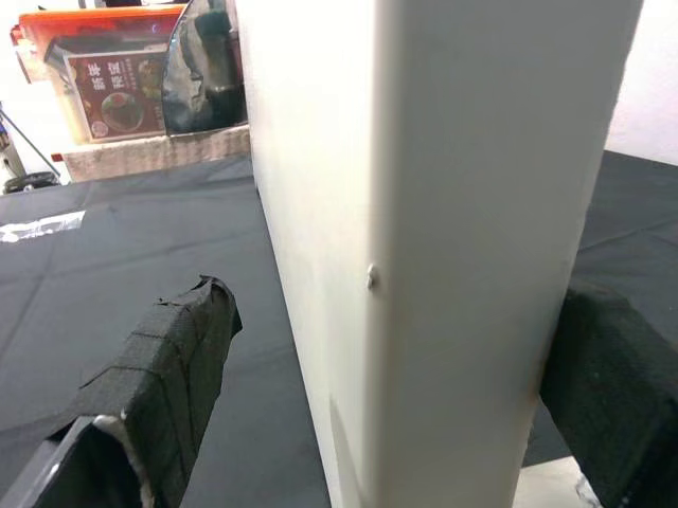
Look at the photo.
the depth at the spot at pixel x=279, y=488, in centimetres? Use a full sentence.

The spot at pixel x=279, y=488 has a depth from the camera of 17.8 centimetres.

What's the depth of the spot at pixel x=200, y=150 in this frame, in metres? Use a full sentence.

The camera is separated from the spot at pixel x=200, y=150 by 1.053 metres.

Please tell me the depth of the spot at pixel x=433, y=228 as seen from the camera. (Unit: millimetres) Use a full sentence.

The spot at pixel x=433, y=228 sits 63 millimetres from the camera.

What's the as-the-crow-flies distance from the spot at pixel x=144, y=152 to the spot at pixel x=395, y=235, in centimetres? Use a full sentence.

Measured in 3D, the distance from the spot at pixel x=144, y=152 to the spot at pixel x=395, y=235 is 108.1 centimetres.

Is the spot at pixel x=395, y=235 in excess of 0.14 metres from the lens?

no

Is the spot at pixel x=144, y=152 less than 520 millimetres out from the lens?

no

